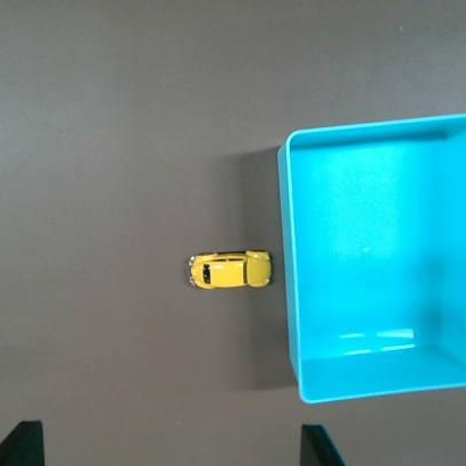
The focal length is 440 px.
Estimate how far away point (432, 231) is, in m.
0.603
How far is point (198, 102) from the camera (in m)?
0.552
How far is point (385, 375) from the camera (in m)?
0.577
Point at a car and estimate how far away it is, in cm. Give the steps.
Position in the image: (229, 269)
Endpoints: (190, 271), (272, 268)
Apparent size = sqrt((272 - 190)**2 + (271 - 268)**2) = 82 px
True size ~ 10.6 cm
Distance = focal length * true size / apparent size = 440 * 10.6 / 82 = 56.9 cm
